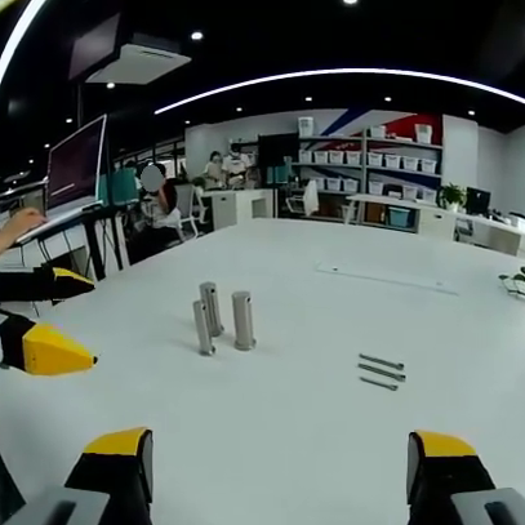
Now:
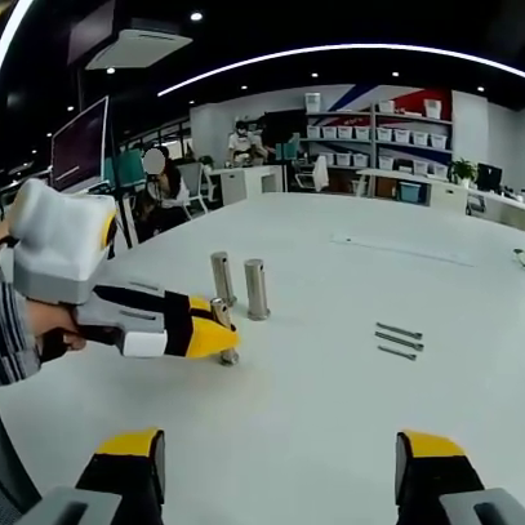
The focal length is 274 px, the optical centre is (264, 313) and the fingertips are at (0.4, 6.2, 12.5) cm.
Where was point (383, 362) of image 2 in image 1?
[366, 393]
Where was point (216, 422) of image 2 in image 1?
[202, 449]
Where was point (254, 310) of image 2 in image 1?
[241, 340]
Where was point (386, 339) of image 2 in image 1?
[368, 371]
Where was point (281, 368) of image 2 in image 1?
[266, 398]
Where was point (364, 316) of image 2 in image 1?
[347, 348]
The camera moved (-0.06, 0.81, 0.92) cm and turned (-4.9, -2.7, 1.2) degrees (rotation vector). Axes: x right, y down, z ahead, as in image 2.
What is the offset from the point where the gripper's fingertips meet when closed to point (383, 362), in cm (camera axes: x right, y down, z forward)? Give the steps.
Same point in image 1: (366, 393)
Lens distortion: too large to triangulate
Depth ≈ 22.8 cm
Right of the camera ≈ 10.7 cm
Down from the camera ≈ 4.4 cm
Offset = (right, down, depth) − fingertips = (10.7, 4.4, 22.8) − (0.4, 6.2, 12.5) = (10.3, -1.8, 10.3) cm
Between the fingers? no
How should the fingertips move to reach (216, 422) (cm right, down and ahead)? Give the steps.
Same point in image 1: (202, 449)
Lens distortion: too large to triangulate
Depth ≈ 18.9 cm
Right of the camera ≈ -3.6 cm
Down from the camera ≈ 8.0 cm
Offset = (right, down, depth) − fingertips = (-3.6, 8.0, 18.9) − (0.4, 6.2, 12.5) = (-4.0, 1.8, 6.4) cm
Between the fingers? no
